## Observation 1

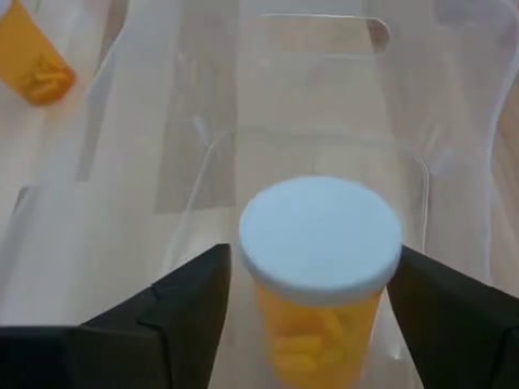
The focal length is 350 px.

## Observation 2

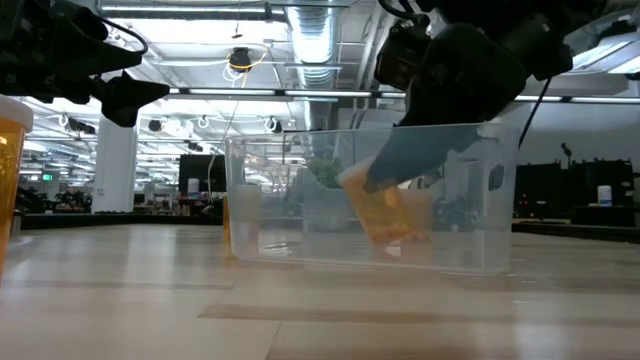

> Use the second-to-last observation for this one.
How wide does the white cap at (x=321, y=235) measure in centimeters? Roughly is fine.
approx. 4 cm
